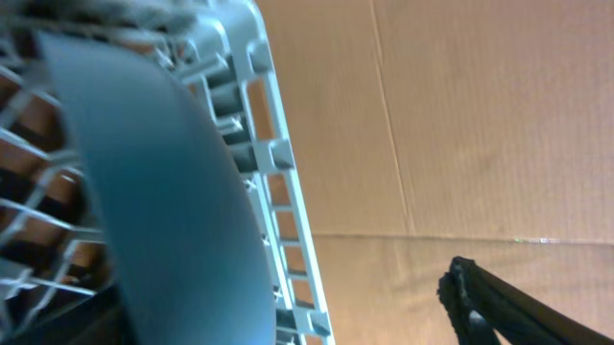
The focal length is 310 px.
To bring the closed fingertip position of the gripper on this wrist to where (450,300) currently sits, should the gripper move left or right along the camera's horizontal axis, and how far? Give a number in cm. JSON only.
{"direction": "right", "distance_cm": 4.4}

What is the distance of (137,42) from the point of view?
0.926 feet

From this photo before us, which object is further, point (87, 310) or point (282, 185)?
point (282, 185)

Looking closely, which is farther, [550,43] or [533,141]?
[533,141]

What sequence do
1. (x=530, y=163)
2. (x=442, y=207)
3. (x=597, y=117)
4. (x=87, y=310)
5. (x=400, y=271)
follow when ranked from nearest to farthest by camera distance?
(x=87, y=310), (x=597, y=117), (x=530, y=163), (x=442, y=207), (x=400, y=271)

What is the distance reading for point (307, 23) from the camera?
0.372 meters

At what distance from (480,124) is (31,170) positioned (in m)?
0.376

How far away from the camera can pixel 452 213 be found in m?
0.347

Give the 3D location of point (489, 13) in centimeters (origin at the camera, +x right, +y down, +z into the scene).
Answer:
(16.7, -14.2, 27.7)

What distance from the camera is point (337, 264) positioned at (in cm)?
45.7

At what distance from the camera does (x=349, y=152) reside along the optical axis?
1.290 feet

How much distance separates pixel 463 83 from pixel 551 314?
28.9 cm

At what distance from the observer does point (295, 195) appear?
315mm

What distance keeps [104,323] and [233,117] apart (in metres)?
0.281

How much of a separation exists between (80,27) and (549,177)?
0.423 m

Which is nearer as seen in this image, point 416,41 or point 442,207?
point 416,41

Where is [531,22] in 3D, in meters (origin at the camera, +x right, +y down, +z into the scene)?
(0.195, -0.127, 0.264)

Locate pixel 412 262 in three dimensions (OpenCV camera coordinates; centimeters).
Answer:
(13.7, 11.5, 39.2)

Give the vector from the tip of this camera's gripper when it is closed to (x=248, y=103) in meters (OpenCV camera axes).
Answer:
(-0.056, -0.103, 0.221)

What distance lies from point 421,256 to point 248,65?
11.78 inches

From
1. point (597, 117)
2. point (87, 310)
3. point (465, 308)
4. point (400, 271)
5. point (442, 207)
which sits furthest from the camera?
point (400, 271)

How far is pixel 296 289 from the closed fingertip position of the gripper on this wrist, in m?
0.276

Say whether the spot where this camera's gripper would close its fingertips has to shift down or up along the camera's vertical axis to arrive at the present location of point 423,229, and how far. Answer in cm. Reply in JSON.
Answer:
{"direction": "down", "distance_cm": 3.5}

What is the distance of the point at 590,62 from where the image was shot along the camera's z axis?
0.251m

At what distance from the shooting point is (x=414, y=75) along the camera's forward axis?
1.069 feet

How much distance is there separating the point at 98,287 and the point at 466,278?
10.25 inches

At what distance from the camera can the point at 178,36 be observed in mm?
300
